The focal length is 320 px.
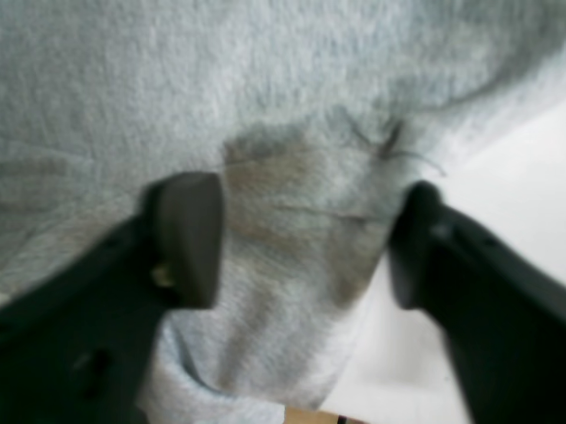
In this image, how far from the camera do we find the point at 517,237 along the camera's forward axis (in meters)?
0.111

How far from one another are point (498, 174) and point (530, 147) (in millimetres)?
13

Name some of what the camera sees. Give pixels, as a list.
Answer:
- t-shirt (218, 70)

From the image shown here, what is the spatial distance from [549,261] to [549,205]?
2.0cm

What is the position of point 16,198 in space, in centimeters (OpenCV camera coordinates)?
(-11.2, -0.6, 14.2)

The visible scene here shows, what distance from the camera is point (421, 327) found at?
127 mm

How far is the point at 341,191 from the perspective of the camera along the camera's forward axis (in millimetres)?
100

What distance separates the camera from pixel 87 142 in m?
0.131

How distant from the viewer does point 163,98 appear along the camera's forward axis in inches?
4.67

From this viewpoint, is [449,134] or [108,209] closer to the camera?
[449,134]

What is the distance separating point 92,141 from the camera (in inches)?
5.12

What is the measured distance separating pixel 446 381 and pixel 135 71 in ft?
0.558

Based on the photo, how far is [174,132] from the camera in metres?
0.120

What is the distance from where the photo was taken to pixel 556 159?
0.103 metres

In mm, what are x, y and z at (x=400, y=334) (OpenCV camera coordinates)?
(48, 50, 130)

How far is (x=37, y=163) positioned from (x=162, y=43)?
0.072 m
